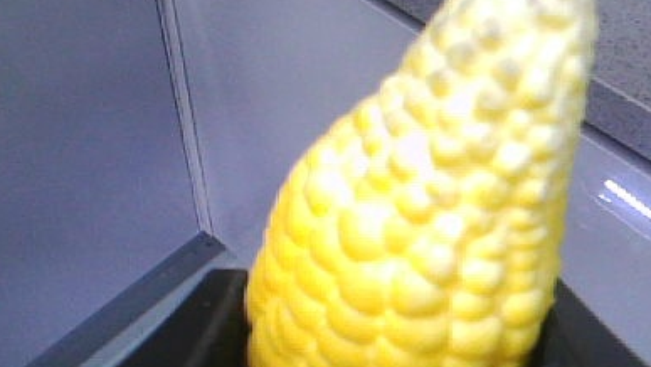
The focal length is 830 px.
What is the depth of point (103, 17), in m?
0.920
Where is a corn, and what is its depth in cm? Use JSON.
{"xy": [406, 268], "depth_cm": 9.3}
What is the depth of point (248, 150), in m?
1.057
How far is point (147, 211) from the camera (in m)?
1.211
